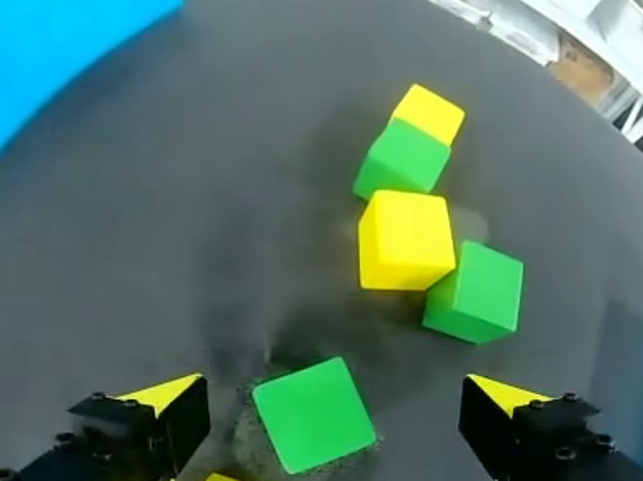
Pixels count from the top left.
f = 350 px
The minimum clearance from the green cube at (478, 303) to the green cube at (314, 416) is 0.04 metres.
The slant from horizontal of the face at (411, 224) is 3°.
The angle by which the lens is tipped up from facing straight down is 25°.
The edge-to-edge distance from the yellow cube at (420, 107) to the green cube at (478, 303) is 0.05 metres.
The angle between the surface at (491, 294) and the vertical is 85°.
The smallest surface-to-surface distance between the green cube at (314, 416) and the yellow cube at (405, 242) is 0.04 metres.
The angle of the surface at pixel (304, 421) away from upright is 88°.
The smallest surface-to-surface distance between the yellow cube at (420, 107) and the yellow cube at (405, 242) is 0.03 metres.
